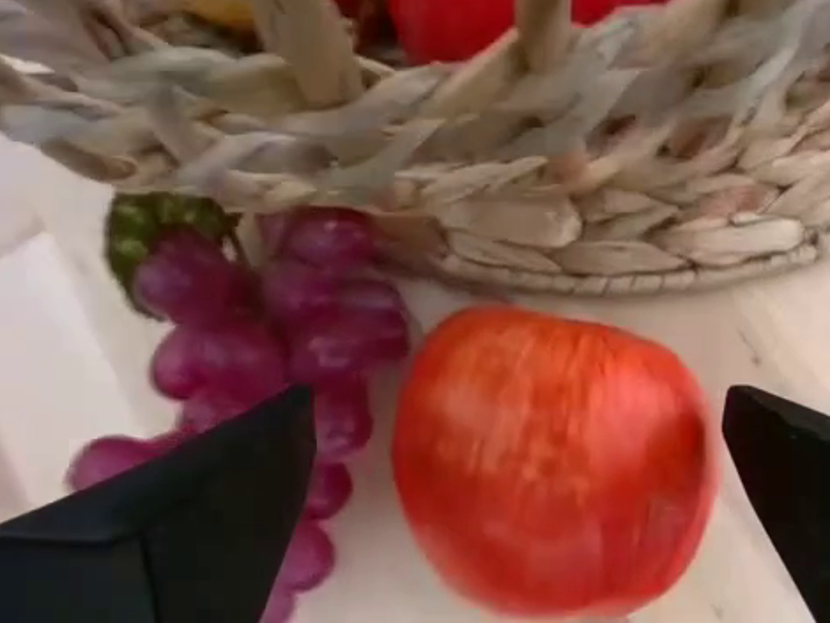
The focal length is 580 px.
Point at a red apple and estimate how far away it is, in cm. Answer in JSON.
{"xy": [549, 453], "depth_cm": 10.4}
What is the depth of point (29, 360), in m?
0.19
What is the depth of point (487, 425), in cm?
10.8
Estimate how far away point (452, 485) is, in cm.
11.1
